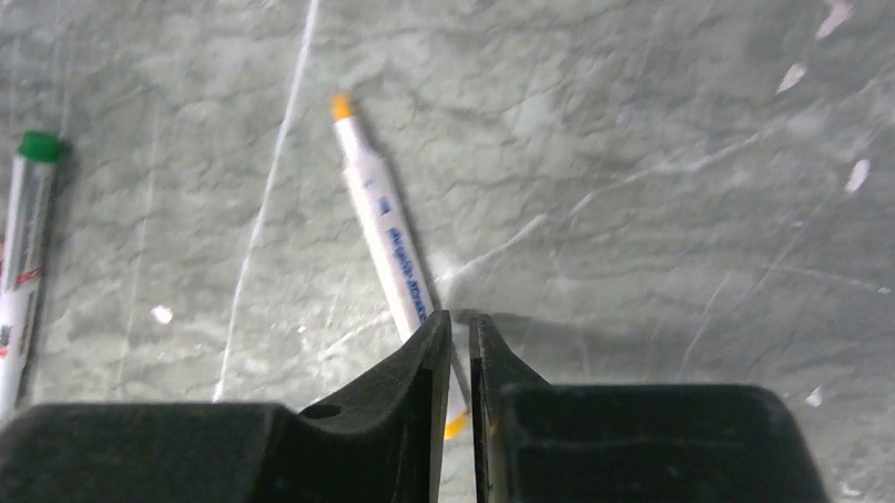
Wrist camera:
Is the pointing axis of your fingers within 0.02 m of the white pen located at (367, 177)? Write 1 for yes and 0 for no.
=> 0
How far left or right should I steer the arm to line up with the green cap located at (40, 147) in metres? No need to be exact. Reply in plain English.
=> Approximately 0.14 m left.
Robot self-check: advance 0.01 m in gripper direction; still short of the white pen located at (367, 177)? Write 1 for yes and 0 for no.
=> 1
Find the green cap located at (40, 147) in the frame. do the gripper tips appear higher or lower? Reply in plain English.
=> In the frame, the gripper tips appear lower than the green cap located at (40, 147).
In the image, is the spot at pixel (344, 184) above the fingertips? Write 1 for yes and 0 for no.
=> 1.
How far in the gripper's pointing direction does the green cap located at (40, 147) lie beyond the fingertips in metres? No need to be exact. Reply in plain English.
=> Roughly 0.05 m ahead of the tips.
